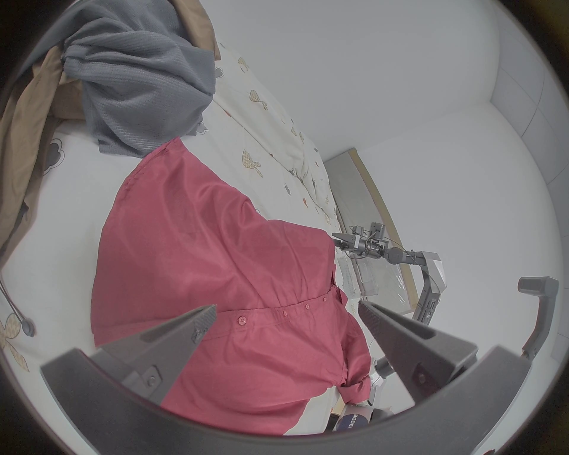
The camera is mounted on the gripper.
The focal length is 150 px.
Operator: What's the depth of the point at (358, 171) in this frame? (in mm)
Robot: 1257 millimeters
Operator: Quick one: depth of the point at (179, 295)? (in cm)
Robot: 12.5 centimeters
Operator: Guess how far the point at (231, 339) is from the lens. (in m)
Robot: 0.158 meters
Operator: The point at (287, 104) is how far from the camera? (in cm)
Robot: 80.1 centimeters
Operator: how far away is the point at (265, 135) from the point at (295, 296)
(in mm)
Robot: 502 millimeters
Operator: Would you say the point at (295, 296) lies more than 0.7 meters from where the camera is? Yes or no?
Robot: no
